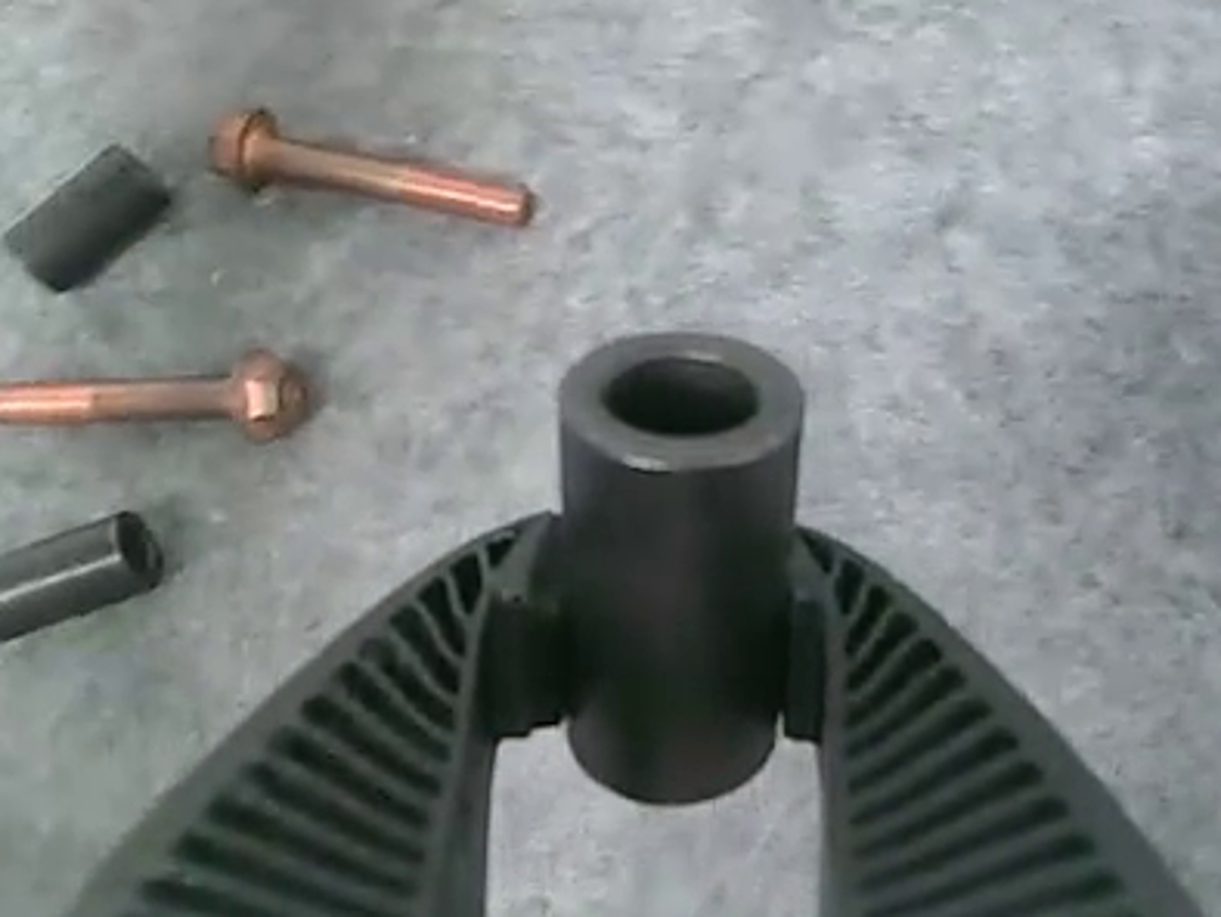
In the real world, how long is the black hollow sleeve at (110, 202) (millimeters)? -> ~34 mm.
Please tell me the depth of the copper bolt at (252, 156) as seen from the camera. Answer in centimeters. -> ~32.0 cm.
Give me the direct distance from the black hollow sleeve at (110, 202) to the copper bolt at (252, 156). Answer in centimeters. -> ~3.3 cm.
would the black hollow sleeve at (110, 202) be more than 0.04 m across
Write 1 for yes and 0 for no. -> 0
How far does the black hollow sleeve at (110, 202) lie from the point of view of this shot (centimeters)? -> ~31.7 cm.
